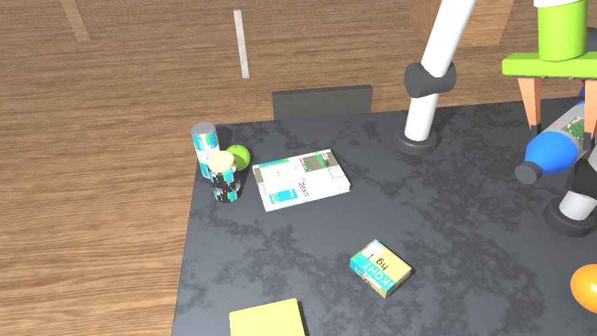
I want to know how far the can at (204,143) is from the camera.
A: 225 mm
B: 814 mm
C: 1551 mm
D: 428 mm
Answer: B
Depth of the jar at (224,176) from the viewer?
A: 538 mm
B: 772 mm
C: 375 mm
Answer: B
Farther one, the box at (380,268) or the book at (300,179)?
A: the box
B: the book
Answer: B
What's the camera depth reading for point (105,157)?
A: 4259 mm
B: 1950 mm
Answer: B
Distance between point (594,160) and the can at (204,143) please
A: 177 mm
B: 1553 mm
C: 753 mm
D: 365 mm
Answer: C
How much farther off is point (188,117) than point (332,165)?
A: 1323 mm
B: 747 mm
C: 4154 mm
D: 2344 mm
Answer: A
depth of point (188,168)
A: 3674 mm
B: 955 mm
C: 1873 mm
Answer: C
